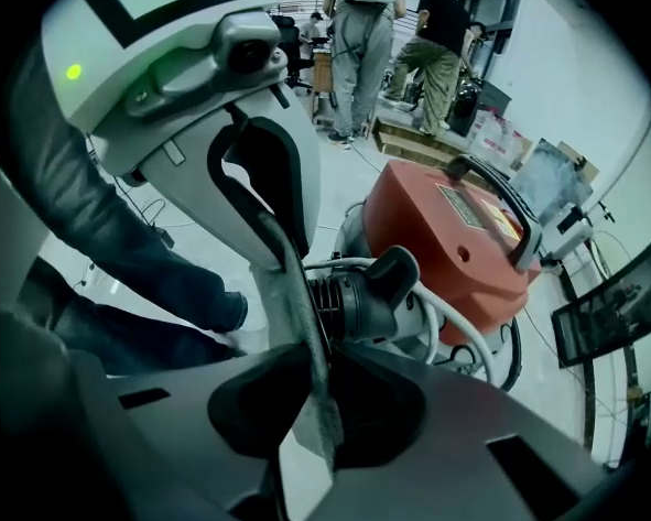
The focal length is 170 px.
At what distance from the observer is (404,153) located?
48.41 inches

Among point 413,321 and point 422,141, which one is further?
point 422,141

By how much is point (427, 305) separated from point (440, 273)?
0.025 m

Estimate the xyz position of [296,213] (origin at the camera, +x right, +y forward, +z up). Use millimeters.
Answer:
(-19, 108, 32)

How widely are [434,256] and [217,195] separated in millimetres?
138

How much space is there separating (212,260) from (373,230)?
2.116 feet

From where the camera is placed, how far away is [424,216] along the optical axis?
0.357ft

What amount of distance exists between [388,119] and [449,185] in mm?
1995

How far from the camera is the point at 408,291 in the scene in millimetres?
95

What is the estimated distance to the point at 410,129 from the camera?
51.47 inches

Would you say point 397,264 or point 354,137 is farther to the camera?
point 354,137

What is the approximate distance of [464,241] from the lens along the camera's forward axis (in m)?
0.103

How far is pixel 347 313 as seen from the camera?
0.114 metres

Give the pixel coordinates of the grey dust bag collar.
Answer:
(297,310)

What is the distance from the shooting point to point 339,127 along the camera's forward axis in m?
1.077

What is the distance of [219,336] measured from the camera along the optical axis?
0.437 metres

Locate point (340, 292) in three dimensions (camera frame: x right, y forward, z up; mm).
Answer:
(11, 119, -23)
